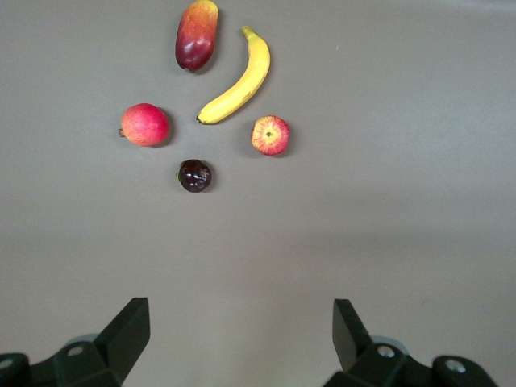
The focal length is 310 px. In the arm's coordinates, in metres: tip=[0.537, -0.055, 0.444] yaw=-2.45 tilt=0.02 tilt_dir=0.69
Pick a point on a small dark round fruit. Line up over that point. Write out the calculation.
Small dark round fruit: at (194, 175)
Going straight down, the gripper lands at: (260, 208)
Offset right in the image: about -0.114 m
Offset up in the image: about 0.068 m
Image right, in the arm's axes = (cos(yaw), sin(yaw)) = (cos(-2.45), sin(-2.45)) = (-0.770, -0.638)
Image up, in the arm's axes = (-sin(yaw), cos(yaw)) = (0.638, -0.770)
Move = offset right * image right + offset up * image up = -0.114 * (-0.770, -0.638) + 0.068 * (0.638, -0.770) = (0.131, 0.020) m
Target = tip + move = (0.537, -0.055) + (0.131, 0.020) = (0.668, -0.035) m
Length of the move = sqrt(0.131^2 + 0.020^2) = 0.133 m
Already lined up (within 0.02 m)? 0.133 >= 0.02, so no
